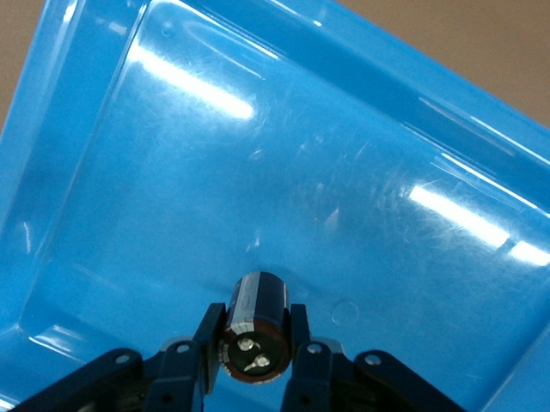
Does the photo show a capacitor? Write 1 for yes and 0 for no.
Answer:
1
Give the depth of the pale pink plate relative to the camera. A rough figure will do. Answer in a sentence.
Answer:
I can't see the pale pink plate here.
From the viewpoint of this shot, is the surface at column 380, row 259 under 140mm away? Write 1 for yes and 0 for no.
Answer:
0
